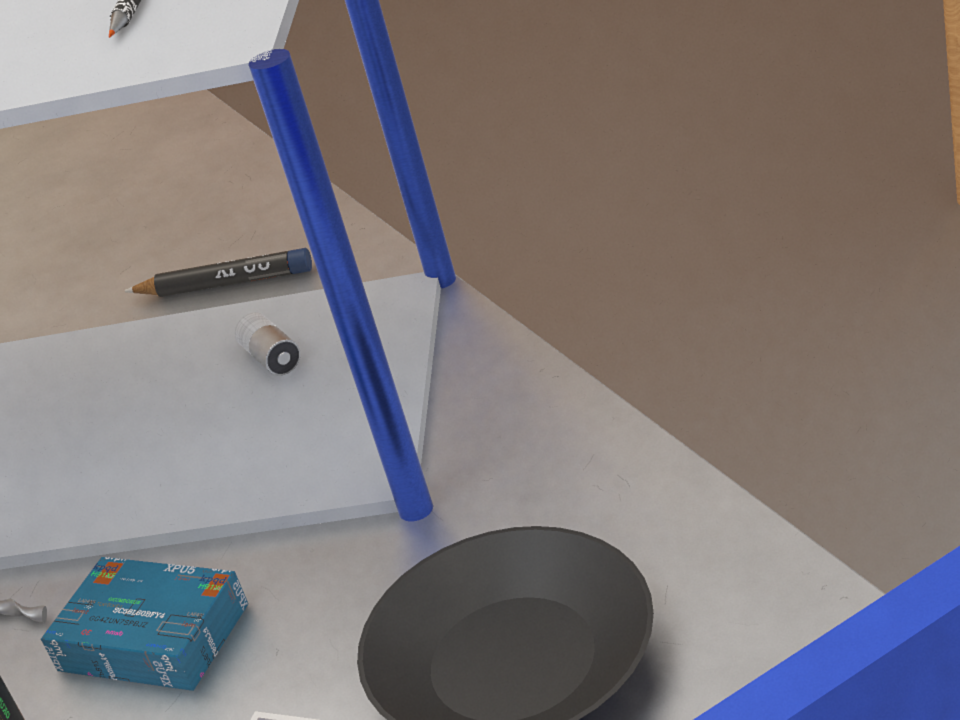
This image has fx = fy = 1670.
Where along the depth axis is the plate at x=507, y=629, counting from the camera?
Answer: 88.6 cm
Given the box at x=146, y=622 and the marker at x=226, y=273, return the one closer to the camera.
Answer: the box
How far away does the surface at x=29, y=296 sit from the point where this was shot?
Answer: 130.9 cm
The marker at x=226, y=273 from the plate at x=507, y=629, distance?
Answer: 45.9 cm
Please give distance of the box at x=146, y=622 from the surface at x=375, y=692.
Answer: 15.4 cm
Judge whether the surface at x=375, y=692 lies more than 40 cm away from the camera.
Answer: yes
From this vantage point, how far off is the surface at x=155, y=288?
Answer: 125.1 cm
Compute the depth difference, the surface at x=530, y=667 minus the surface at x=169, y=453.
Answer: -21.7 cm
